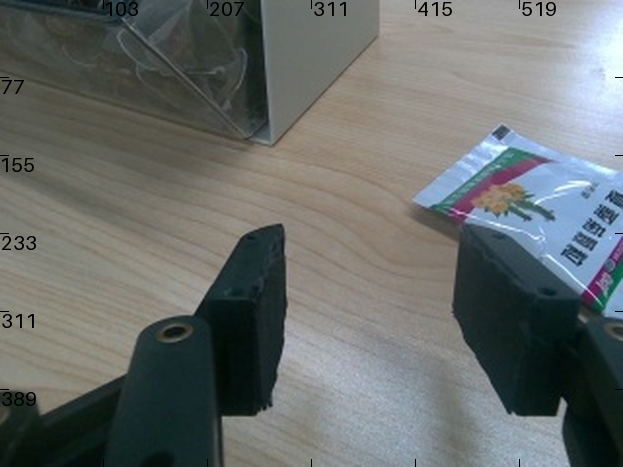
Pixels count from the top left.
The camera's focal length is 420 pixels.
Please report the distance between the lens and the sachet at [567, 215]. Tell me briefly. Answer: 14.7cm, roughly.
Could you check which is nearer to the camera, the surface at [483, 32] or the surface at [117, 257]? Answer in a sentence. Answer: That's the surface at [117, 257].
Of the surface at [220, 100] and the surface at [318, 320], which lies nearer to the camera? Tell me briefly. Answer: Should be the surface at [318, 320].
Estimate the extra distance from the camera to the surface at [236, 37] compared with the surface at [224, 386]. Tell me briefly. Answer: Roughly 10.1cm.
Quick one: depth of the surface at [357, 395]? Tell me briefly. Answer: Roughly 12.5cm.
